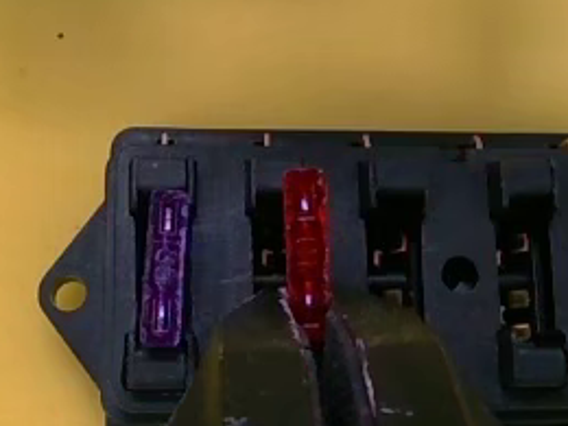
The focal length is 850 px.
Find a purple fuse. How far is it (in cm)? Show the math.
Pixel: (169, 219)
Edges: (159, 347), (168, 190)
Apparent span = √((168 − 159)² + (347 − 190)²) = 157 px
Actual span ≈ 2.0 cm
Distance = focal length × actual span ÷ apparent span = 850 × 2.0 ÷ 157 = 10.8 cm
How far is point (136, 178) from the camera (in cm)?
11.1
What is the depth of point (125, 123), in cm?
13.2
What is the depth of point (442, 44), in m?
0.14
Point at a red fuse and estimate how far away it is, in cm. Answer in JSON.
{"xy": [304, 186], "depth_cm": 10.5}
